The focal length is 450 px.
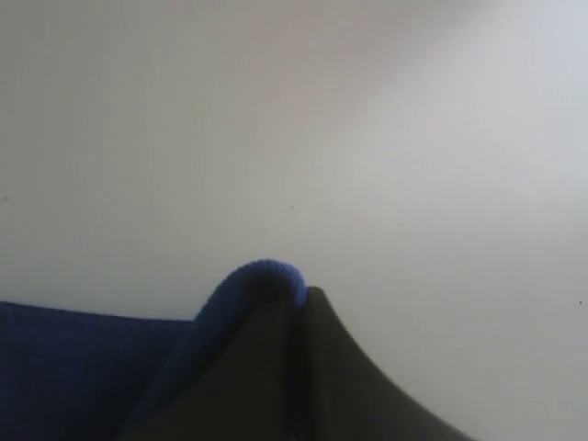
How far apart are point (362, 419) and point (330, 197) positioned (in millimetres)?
113

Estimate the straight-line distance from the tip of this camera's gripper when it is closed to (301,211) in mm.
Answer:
54

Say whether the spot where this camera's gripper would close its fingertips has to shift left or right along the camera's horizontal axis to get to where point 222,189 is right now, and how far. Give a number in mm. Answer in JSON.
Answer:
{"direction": "left", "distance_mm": 24}

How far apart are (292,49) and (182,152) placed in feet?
0.21

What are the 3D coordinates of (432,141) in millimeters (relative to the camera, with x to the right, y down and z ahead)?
(61, -26, 197)

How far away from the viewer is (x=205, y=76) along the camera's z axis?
16.8 cm

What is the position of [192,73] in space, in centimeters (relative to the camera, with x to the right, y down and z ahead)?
(-3.7, -4.7, 16.6)

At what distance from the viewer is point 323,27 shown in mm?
194

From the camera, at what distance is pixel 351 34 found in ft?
0.65

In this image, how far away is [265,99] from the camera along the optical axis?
0.571 feet

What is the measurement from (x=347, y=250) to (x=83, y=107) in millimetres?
103

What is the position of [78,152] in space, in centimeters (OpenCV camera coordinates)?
(-6.8, -1.5, 14.5)

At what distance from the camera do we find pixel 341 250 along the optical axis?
0.548ft

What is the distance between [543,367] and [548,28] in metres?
0.18

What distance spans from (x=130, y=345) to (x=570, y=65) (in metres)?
0.25

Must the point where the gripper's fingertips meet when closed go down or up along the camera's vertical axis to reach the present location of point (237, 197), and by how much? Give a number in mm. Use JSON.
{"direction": "up", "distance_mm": 33}

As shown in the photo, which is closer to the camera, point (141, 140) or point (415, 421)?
point (415, 421)

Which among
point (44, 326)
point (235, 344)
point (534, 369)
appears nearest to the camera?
point (235, 344)

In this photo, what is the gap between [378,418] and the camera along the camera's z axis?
0.209 feet

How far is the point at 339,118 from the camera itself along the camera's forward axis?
0.602 ft

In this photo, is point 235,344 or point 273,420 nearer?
point 273,420

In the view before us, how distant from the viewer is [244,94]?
17.2cm

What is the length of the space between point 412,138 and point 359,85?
0.03 metres

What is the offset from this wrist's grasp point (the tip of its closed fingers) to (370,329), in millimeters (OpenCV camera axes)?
(28, 14, 42)

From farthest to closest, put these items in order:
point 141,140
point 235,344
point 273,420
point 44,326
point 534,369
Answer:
1. point 534,369
2. point 141,140
3. point 44,326
4. point 235,344
5. point 273,420

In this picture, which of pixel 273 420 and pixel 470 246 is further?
pixel 470 246

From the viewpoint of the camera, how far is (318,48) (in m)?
0.19
